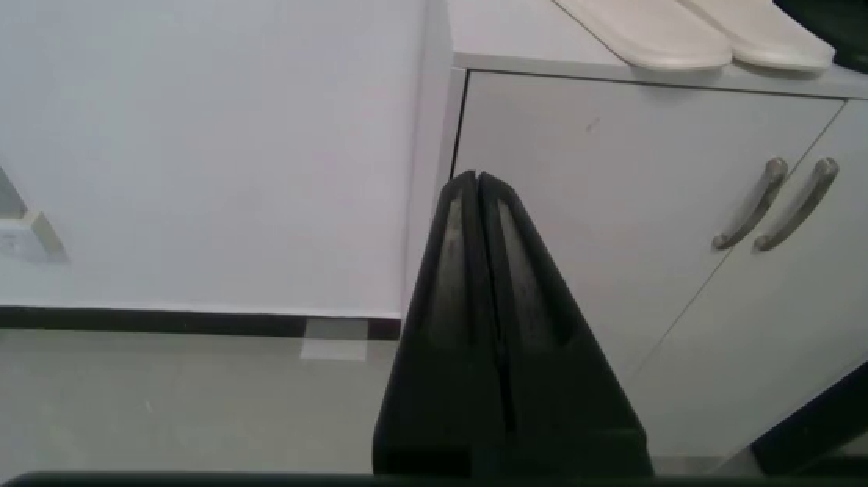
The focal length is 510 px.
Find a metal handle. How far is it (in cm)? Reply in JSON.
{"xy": [824, 171], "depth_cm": 36.9}
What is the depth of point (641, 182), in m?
0.376
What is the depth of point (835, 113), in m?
0.346
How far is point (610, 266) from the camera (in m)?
0.446
